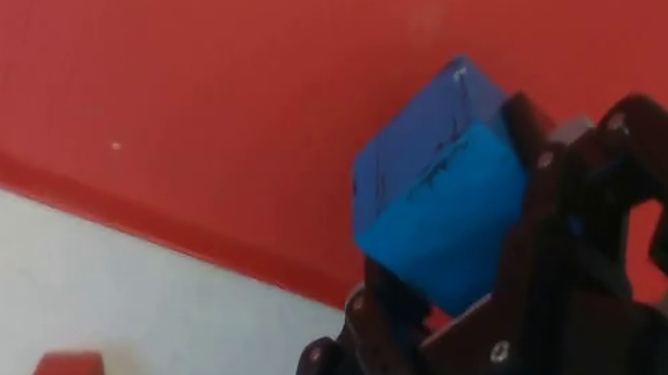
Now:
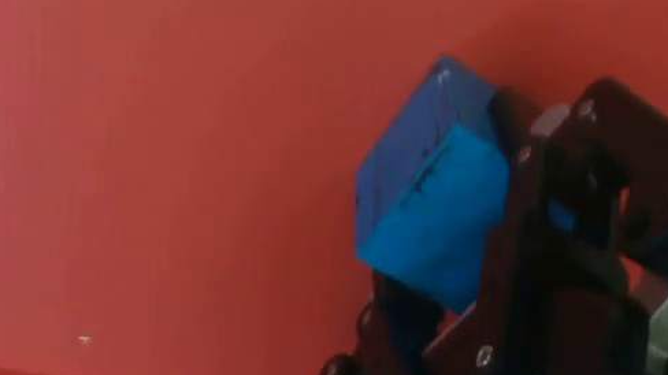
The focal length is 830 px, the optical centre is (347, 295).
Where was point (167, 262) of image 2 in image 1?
[208, 78]
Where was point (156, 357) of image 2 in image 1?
[178, 174]
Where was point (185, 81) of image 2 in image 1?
out of view
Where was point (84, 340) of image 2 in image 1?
[115, 146]
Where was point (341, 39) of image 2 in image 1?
out of view
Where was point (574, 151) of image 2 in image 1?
moved
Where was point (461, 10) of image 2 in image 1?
out of view
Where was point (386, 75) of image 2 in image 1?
out of view
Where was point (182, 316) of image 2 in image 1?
[210, 135]
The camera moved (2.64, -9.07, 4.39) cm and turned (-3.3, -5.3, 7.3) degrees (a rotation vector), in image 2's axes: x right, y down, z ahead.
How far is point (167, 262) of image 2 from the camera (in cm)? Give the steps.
Same point in image 1: (208, 78)
Lens distortion: small
With the camera's turn undone = (208, 78) rotated by (3.3, 5.3, -7.3) degrees = (255, 44)
Disparity in y = 44 − 262 = -218 px
Pixels from centre = 44 − 295 = -251 px
Depth = (focal length × move down − pixels from centre × move ahead) ÷ disparity = (830 × (-9.07) − (-251) × 4.39) ÷ (-218) = (-7528.1 − (-1101.89)) ÷ (-218) = -6426.21 ÷ (-218) = 29.5 cm
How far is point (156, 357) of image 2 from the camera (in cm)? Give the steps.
Same point in image 1: (178, 174)
Lens distortion: small
With the camera's turn undone = (178, 174) rotated by (3.3, 5.3, -7.3) degrees = (238, 145)
Disparity in y = 145 − 357 = -212 px
Pixels from centre = 145 − 295 = -150 px
Depth = (focal length × move down − pixels from centre × move ahead) ÷ disparity = (830 × (-9.07) − (-150) × 4.39) ÷ (-212) = (-7528.1 − (-658.5)) ÷ (-212) = -6869.6 ÷ (-212) = 32.4 cm
